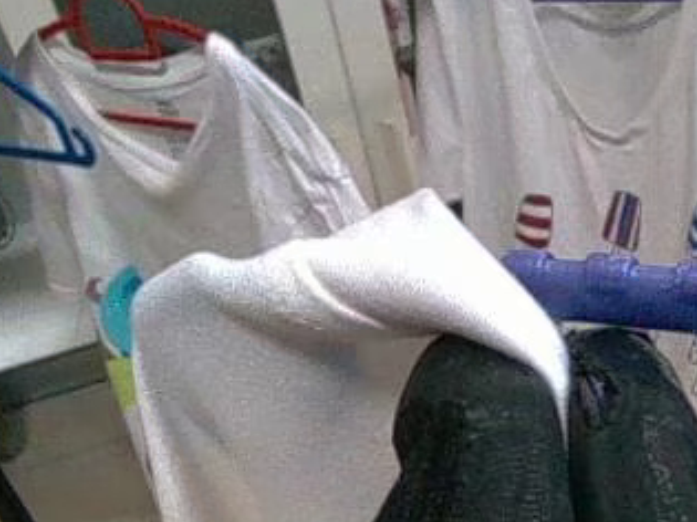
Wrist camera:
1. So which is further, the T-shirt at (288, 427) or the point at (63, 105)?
The point at (63, 105)
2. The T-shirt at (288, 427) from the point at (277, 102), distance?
47.0 cm
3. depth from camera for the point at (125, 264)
73.8 cm
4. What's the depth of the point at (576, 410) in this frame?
7.5 cm
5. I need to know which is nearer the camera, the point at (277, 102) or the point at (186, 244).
The point at (277, 102)
